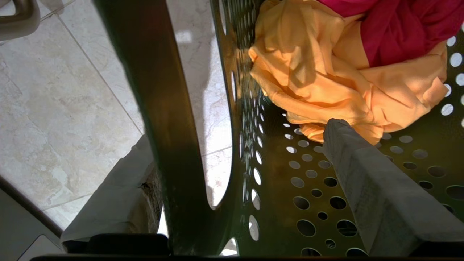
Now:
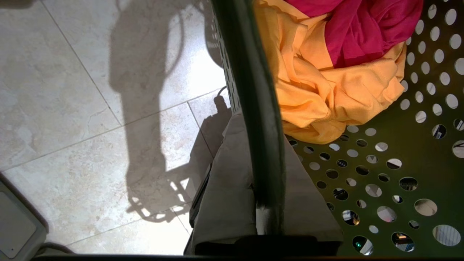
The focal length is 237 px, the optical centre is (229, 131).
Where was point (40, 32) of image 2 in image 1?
[61, 57]
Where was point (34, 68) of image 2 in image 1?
[60, 102]
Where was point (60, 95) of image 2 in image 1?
[92, 132]
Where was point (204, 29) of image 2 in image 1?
hidden
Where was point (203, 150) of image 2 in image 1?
hidden
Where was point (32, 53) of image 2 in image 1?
[55, 85]
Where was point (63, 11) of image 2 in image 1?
[86, 28]
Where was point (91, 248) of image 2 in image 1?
out of view
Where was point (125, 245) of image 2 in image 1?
out of view
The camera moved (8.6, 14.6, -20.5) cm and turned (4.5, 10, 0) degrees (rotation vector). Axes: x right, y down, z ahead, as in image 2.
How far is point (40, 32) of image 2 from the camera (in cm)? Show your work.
Same point in image 1: (61, 57)
Lens distortion: small
With the camera's turn undone = (61, 57) rotated by (-4.5, -10, 0) degrees = (-5, 67)
Parallax in x = -5 - 40 = -45 px
Pixels from centre = -5 - 229 = -234 px
Depth = (focal length * move right - pixels from centre * move ahead) / parallax = (237 * 8.6 - (-234) * (-20.5)) / (-45) = (2038.2 - 4797) / (-45) = -2758.8 / (-45) = 61.3 cm
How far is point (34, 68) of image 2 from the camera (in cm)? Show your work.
Same point in image 1: (60, 102)
Lens distortion: small
With the camera's turn undone = (60, 102) rotated by (-4.5, -10, 0) degrees = (-10, 118)
Parallax in y = 118 - 68 = 50 px
Pixels from centre = 118 - 131 = -13 px
Depth = (focal length * move down - pixels from centre * move ahead) / parallax = (237 * 14.6 - (-13) * (-20.5)) / 50 = (3460.2 - 266.5) / 50 = 3193.7 / 50 = 63.9 cm
